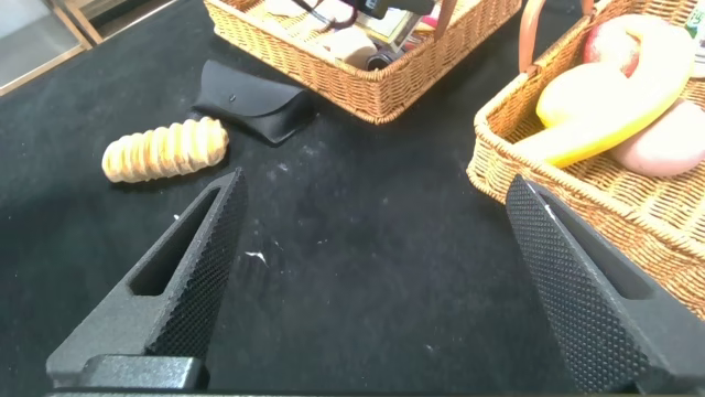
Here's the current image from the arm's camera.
Which one's further back, the surface at (366, 270) or the surface at (294, 133)?
A: the surface at (366, 270) B: the surface at (294, 133)
B
Can you tell how far the surface at (555, 83) is from the camera?
A: 33.1 cm B: 17.8 cm C: 9.6 cm
A
Of the two, the surface at (400, 192) and the surface at (535, 199), which is closest to the camera?
A: the surface at (400, 192) B: the surface at (535, 199)
B
What's the additional depth of the surface at (470, 36) compared with the surface at (621, 211)?
A: 19.3 cm B: 40.2 cm C: 83.9 cm D: 174.9 cm
A
Please give distance of the surface at (470, 36) from the surface at (621, 211).
A: 28.3 cm B: 137.0 cm C: 47.9 cm D: 81.0 cm
A
